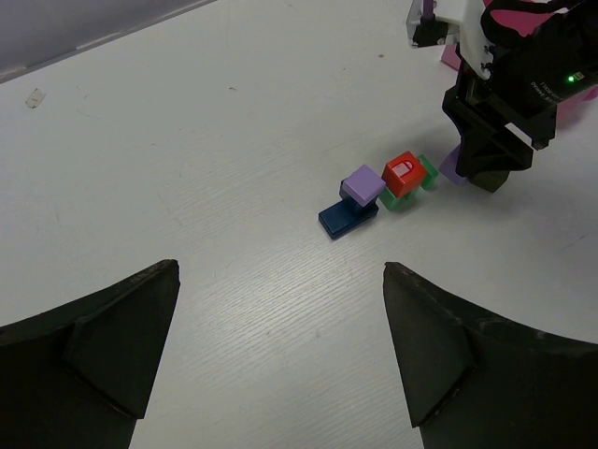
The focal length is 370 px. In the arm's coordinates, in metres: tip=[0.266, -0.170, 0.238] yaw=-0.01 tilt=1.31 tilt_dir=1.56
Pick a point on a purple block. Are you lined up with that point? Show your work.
Purple block: pixel (364, 184)
Where the gripper would land if it went straight down: (287, 341)
Gap right in the image ≈ 0.075 m
Gap up in the image ≈ 0.138 m
Image right, in the arm's axes = (cos(yaw), sin(yaw)) = (cos(-0.01), sin(-0.01)) = (1.000, -0.010)
Image up, in the arm's axes = (-sin(yaw), cos(yaw)) = (0.010, 1.000)
Move = gap right · image right + gap up · image up = 0.075 · (1.000, -0.010) + 0.138 · (0.010, 1.000) = (0.076, 0.137) m
Target = tip + move = (0.266, -0.170) + (0.076, 0.137) = (0.342, -0.033) m
Length of the move = √(0.076² + 0.137²) = 0.157 m
Lined up (within 0.02 m)? 0.157 ≥ 0.02, so no
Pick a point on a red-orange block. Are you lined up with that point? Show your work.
Red-orange block: pixel (404, 175)
Where the gripper would land if it went straight down: (287, 341)
Gap right in the image ≈ 0.113 m
Gap up in the image ≈ 0.148 m
Image right, in the arm's axes = (cos(yaw), sin(yaw)) = (cos(-0.01), sin(-0.01)) = (1.000, -0.010)
Image up, in the arm's axes = (-sin(yaw), cos(yaw)) = (0.010, 1.000)
Move = gap right · image right + gap up · image up = 0.113 · (1.000, -0.010) + 0.148 · (0.010, 1.000) = (0.114, 0.147) m
Target = tip + move = (0.266, -0.170) + (0.114, 0.147) = (0.380, -0.023) m
Length of the move = √(0.114² + 0.147²) = 0.186 m
Lined up (within 0.02 m)? 0.186 ≥ 0.02, so no
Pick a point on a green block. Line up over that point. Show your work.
Green block: pixel (433, 173)
Where the gripper would land if it went straight down: (287, 341)
Gap right in the image ≈ 0.154 m
Gap up in the image ≈ 0.170 m
Image right, in the arm's axes = (cos(yaw), sin(yaw)) = (cos(-0.01), sin(-0.01)) = (1.000, -0.010)
Image up, in the arm's axes = (-sin(yaw), cos(yaw)) = (0.010, 1.000)
Move = gap right · image right + gap up · image up = 0.154 · (1.000, -0.010) + 0.170 · (0.010, 1.000) = (0.156, 0.168) m
Target = tip + move = (0.266, -0.170) + (0.156, 0.168) = (0.422, -0.002) m
Length of the move = √(0.156² + 0.168²) = 0.229 m
Lined up already (within 0.02 m)? 0.229 ≥ 0.02, so no
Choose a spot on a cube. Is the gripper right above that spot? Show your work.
Cube: pixel (337, 220)
Where the gripper would land if it went straight down: (287, 341)
Gap right in the image ≈ 0.052 m
Gap up in the image ≈ 0.122 m
Image right, in the arm's axes = (cos(yaw), sin(yaw)) = (cos(-0.01), sin(-0.01)) = (1.000, -0.010)
Image up, in the arm's axes = (-sin(yaw), cos(yaw)) = (0.010, 1.000)
Move = gap right · image right + gap up · image up = 0.052 · (1.000, -0.010) + 0.122 · (0.010, 1.000) = (0.053, 0.121) m
Target = tip + move = (0.266, -0.170) + (0.053, 0.121) = (0.319, -0.049) m
Length of the move = √(0.053² + 0.121²) = 0.132 m
Lined up (within 0.02 m)? 0.132 ≥ 0.02, so no
